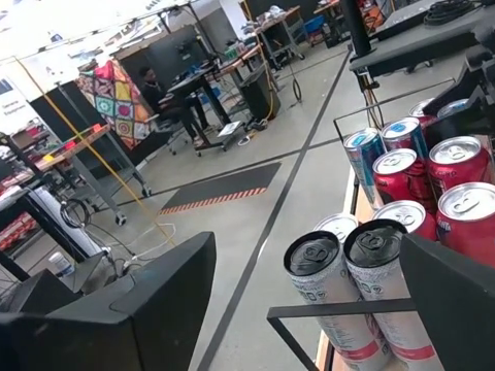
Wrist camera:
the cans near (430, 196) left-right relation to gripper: right
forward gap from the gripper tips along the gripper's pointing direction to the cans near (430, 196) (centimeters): 28.7
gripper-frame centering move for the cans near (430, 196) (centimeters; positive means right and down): (17.6, 9.4)
